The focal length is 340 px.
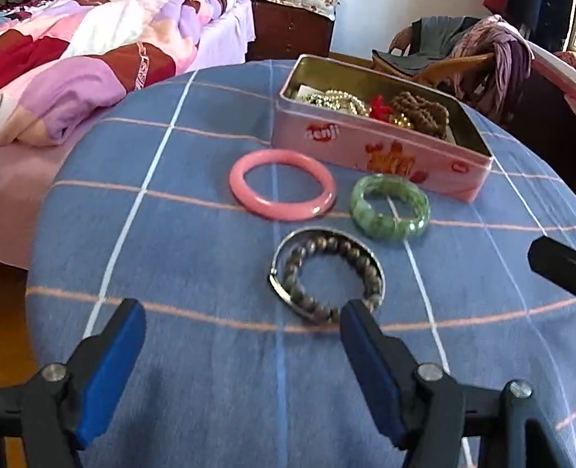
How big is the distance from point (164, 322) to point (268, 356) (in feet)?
0.165

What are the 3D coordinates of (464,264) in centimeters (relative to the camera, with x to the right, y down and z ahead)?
(12.8, 2.3, 22.0)

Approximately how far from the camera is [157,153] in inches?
9.41

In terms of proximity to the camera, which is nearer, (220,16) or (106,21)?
(106,21)

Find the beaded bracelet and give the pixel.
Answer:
(328, 275)

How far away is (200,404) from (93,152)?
201 mm

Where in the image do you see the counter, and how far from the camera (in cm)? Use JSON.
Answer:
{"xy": [195, 394], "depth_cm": 12.6}

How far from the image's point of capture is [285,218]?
21.9cm

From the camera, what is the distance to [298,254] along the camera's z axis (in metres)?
0.195

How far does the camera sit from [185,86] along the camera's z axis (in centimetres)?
31.5

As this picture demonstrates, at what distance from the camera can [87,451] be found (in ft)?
0.318

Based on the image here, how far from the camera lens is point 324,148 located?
27.0 cm

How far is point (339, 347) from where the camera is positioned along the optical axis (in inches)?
6.33

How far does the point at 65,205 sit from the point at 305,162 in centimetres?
17.9

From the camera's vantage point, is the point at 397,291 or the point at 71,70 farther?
the point at 71,70

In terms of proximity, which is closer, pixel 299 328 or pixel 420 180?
pixel 299 328

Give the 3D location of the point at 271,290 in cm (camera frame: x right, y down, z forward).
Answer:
(-0.8, 3.0, 17.8)

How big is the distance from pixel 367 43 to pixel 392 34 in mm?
213

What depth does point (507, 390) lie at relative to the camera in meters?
0.071
